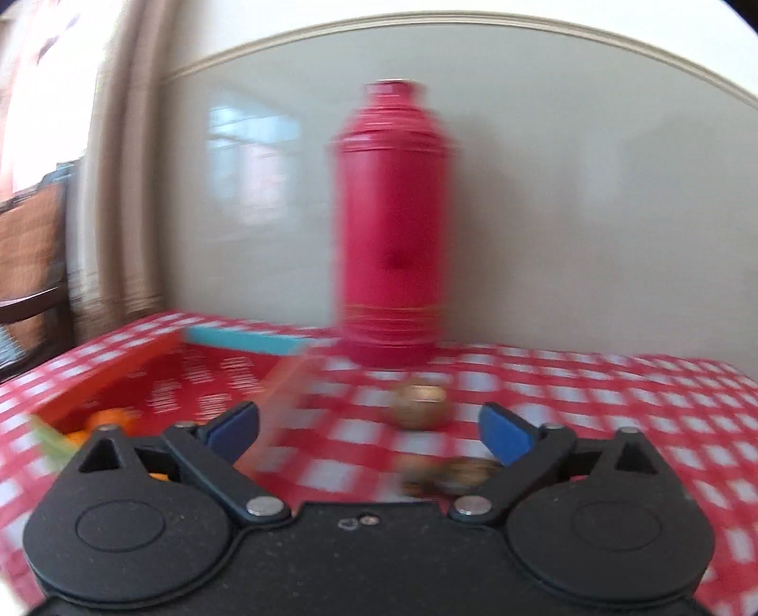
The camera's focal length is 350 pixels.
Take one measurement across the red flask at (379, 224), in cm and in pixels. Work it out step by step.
Physical size ≈ 12.7 cm
Opposite edges: (338, 224), (443, 224)
Size in pixels = 443 - 338 = 105 px
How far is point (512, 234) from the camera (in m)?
0.486
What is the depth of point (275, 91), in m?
0.520
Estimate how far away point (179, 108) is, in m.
0.576
